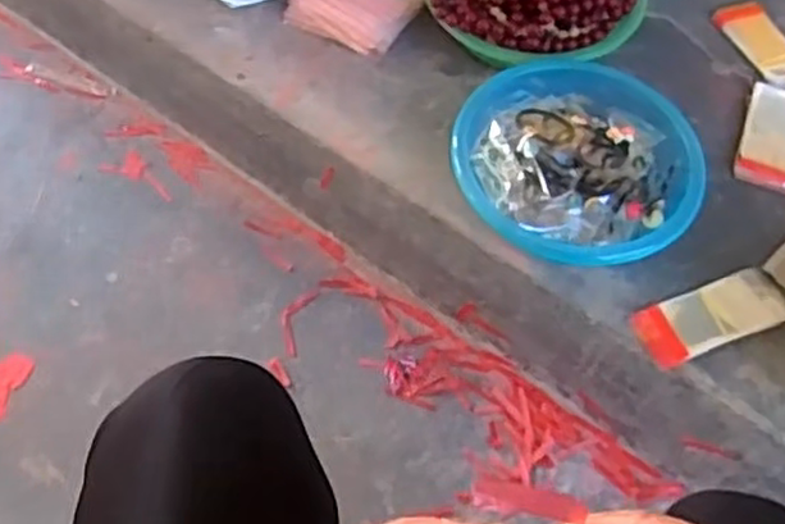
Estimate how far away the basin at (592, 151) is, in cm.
81.8
